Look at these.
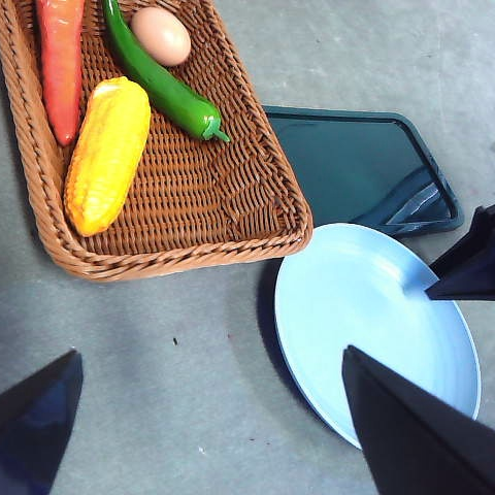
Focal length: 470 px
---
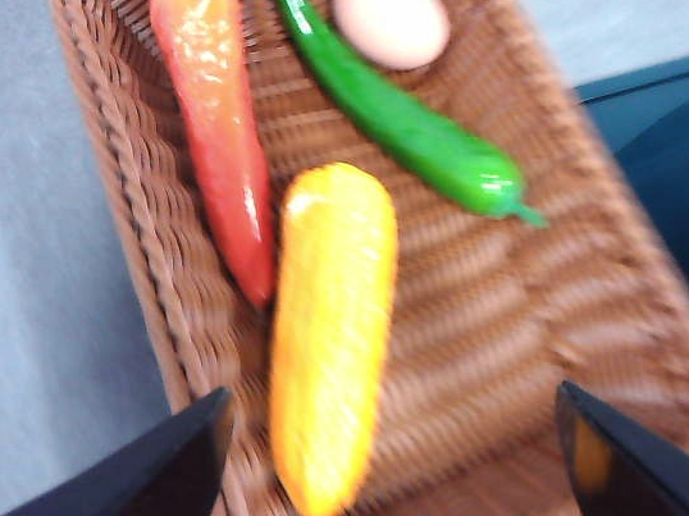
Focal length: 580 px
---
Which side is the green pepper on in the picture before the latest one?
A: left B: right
A
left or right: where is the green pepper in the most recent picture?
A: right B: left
A
